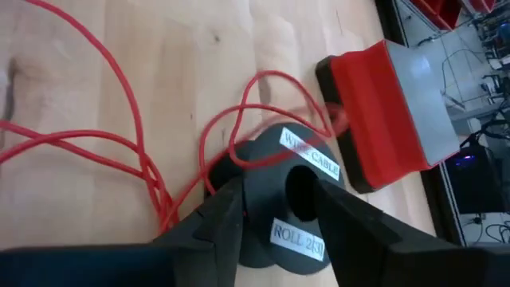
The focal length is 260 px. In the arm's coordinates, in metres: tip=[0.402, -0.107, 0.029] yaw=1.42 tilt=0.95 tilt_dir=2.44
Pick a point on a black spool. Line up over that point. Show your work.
Black spool: at (279, 183)
Going straight down, the gripper lands at: (280, 188)
Offset right in the image ~ -0.001 m
Offset up in the image ~ 0.002 m
Image right, in the arm's axes = (cos(yaw), sin(yaw)) = (cos(1.42), sin(1.42)) = (0.150, 0.989)
Image up, in the arm's axes = (-sin(yaw), cos(yaw)) = (-0.989, 0.150)
Move = offset right * image right + offset up * image up = -0.001 * (0.150, 0.989) + 0.002 * (-0.989, 0.150) = (-0.002, -0.001) m
Target = tip + move = (0.402, -0.107) + (-0.002, -0.001) = (0.400, -0.108) m
Distance to move = sqrt((-0.002)**2 + (-0.001)**2) = 0.002 m
Lined up to begin with (within 0.02 m)? 0.002 < 0.02, so yes
